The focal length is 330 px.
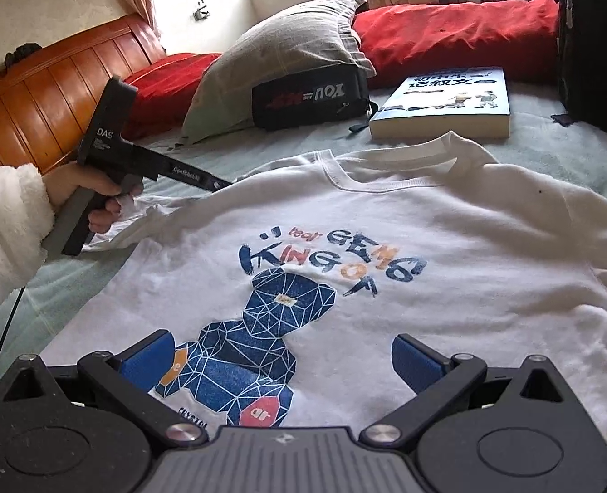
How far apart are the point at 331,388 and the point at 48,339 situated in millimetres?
297

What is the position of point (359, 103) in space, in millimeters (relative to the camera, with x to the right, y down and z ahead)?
(89, -222, 489)

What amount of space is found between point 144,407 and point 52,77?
61.37 inches

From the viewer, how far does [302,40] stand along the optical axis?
56.9 centimetres

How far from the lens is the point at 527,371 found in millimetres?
72

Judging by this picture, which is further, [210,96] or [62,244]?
[210,96]

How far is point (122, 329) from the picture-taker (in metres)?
0.244

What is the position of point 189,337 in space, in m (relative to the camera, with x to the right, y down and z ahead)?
(-0.079, 0.063, 0.221)

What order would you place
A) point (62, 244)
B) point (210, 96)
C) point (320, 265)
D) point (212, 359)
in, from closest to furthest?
point (212, 359), point (320, 265), point (62, 244), point (210, 96)

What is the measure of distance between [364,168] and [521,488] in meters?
0.327

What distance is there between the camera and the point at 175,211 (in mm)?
337

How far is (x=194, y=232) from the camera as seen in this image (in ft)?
1.047

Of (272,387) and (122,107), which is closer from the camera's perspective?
(272,387)

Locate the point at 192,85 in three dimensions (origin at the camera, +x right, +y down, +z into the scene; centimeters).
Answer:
(-30.0, -44.6, 82.2)

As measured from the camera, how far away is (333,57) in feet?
1.731

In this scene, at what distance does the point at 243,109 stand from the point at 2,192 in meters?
0.473

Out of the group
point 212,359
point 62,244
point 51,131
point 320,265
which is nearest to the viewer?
point 212,359

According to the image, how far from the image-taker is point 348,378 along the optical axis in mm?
164

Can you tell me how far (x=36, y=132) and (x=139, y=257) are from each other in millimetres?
1179

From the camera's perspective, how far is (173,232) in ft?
1.077

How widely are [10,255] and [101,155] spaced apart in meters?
0.143

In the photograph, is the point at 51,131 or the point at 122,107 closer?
the point at 122,107

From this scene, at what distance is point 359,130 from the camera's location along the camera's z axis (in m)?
0.452
